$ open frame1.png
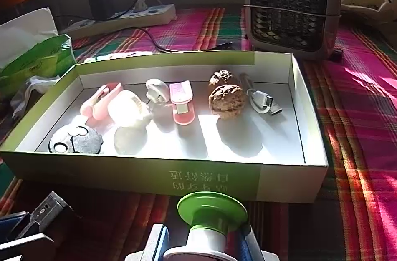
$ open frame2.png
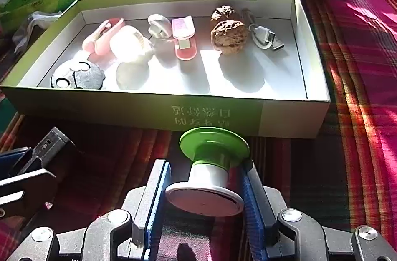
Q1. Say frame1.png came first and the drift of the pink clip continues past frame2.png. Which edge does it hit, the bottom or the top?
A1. the top

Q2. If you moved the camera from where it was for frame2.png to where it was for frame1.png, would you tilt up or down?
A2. up

